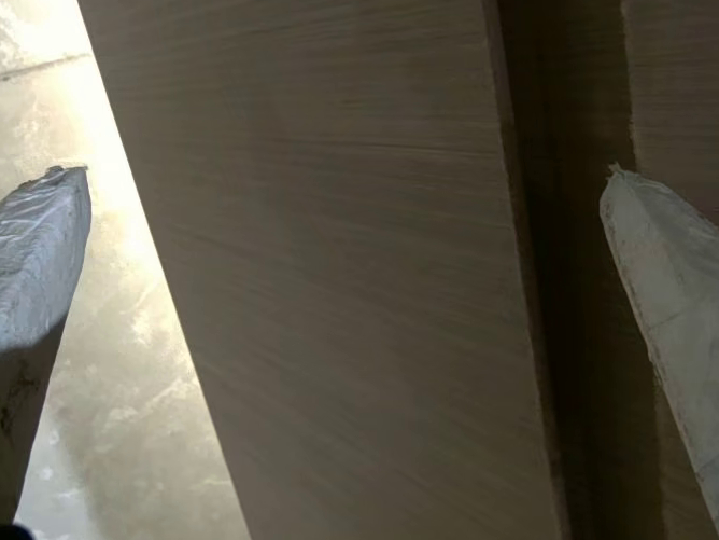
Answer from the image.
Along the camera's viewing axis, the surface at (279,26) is 0.22 m out.
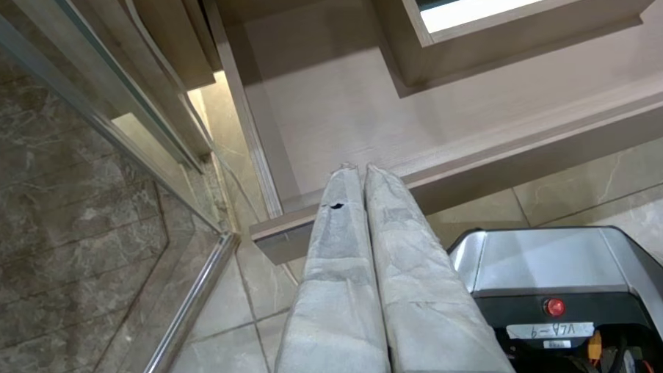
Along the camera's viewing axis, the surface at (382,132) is 0.71 m out.
